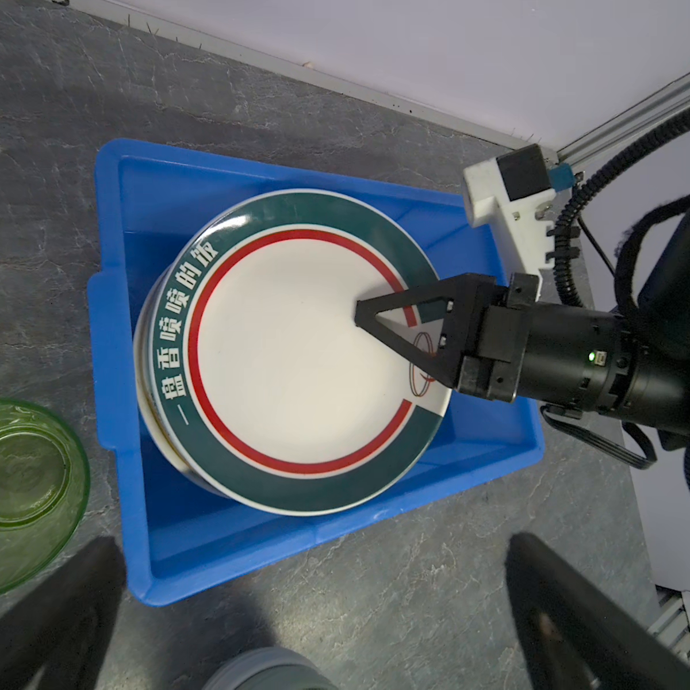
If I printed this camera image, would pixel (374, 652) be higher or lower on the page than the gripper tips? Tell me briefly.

Pixel (374, 652) is lower in the camera image.

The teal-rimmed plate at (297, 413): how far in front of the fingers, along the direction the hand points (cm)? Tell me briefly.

14.9 cm from the fingertips.

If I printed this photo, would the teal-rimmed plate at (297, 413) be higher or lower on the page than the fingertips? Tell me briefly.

The teal-rimmed plate at (297, 413) is higher in the photo.

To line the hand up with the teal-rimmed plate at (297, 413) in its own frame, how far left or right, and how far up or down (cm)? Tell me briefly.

Move the gripper 0.3 cm left and 6.9 cm down.

